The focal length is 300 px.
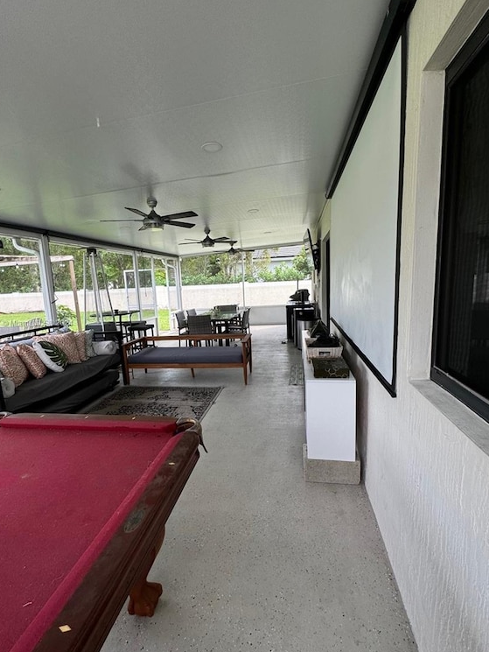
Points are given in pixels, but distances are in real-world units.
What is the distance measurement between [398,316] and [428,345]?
0.19 m

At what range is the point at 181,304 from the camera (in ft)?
36.6

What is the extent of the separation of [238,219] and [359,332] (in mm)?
3980

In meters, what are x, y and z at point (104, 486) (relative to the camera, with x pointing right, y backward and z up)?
(-0.53, -1.11, -0.60)

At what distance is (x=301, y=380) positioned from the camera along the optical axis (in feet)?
14.4

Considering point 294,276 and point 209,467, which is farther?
point 294,276

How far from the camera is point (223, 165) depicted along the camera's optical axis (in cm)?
291

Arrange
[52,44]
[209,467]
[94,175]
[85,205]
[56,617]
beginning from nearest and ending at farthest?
1. [56,617]
2. [52,44]
3. [209,467]
4. [94,175]
5. [85,205]

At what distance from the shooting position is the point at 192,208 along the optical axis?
4594mm

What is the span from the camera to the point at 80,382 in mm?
3691

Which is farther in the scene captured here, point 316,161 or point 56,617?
point 316,161

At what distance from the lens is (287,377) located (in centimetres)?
457

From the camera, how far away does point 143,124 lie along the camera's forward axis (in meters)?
2.04

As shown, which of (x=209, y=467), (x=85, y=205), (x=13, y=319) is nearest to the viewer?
(x=209, y=467)

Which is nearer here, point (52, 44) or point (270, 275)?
point (52, 44)

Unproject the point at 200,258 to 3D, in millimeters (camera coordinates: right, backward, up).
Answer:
(-1629, -10889, 2512)

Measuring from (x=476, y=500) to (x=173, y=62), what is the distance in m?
2.16

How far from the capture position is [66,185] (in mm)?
3112

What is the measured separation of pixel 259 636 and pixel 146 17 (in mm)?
2630

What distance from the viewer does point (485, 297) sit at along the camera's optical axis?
2.92 feet

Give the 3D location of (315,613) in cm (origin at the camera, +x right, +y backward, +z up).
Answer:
(31, -133, -127)

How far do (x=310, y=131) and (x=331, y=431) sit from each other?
2.31m

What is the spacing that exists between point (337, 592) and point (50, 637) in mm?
1334
